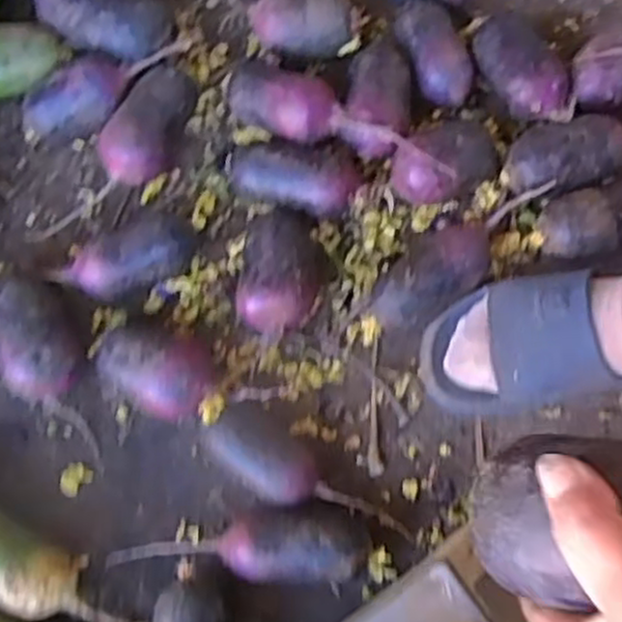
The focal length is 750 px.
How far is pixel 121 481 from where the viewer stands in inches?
25.07

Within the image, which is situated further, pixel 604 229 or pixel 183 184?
pixel 183 184

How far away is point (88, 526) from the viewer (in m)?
0.633

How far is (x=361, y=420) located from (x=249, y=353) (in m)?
0.112

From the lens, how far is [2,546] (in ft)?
1.920

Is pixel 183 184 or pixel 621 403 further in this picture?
pixel 183 184

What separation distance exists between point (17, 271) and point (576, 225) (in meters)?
0.469

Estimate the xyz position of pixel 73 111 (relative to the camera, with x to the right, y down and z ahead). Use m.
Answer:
(-0.210, -0.177, 0.675)

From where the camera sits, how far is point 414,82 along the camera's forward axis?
2.266ft

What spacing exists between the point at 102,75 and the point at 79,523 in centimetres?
38.9

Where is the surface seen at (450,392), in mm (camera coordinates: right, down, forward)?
(116, 68, 623)

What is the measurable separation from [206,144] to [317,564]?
384mm

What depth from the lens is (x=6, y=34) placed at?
683 mm

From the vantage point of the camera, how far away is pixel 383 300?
0.616 metres

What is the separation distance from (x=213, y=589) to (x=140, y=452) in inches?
5.44

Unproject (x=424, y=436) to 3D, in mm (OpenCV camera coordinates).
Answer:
(96, 105, 633)

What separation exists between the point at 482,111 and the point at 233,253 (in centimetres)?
26.7

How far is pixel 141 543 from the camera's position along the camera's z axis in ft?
2.017

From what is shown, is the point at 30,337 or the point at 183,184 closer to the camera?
the point at 30,337

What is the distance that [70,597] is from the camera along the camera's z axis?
0.593 m

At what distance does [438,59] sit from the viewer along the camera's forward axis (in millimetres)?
669
